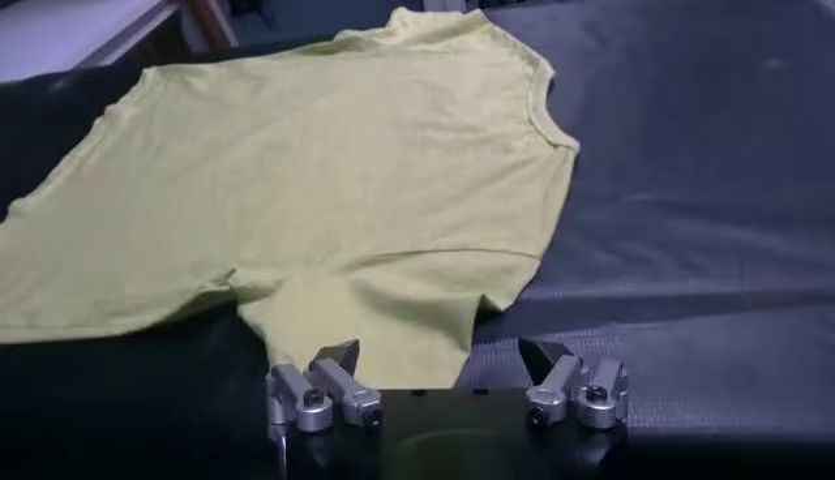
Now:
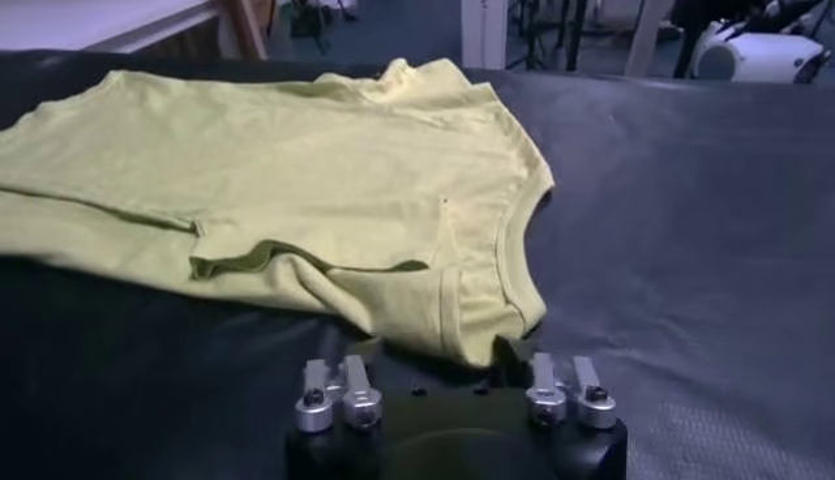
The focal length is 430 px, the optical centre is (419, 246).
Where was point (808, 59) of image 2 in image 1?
out of view
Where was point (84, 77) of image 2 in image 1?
[102, 91]
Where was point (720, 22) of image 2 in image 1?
out of view
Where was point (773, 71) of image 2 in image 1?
out of view
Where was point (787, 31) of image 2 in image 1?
out of view
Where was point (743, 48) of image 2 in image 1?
out of view
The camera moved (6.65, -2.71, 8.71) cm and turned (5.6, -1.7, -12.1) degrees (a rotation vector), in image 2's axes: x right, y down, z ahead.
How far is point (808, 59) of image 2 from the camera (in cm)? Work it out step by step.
Same point in image 1: out of view, so can't triangulate
Depth by eye ≈ 207.1 cm
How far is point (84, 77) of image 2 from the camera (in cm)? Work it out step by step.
Same point in image 1: (102, 91)
Lens distortion: small
Without the rotation = (102, 91) rotated by (-5.6, 1.7, 12.1) degrees = (165, 82)
Parallax in x = 165 - 84 = 81 px
Pixels from centre = 165 - 419 = -254 px
Depth = (focal length × move right - pixels from centre × move ahead) / parallax = (430 × 6.65 - (-254) × 8.71) / 81 = (2859.5 - (-2212.34)) / 81 = 5071.84 / 81 = 62.6 cm
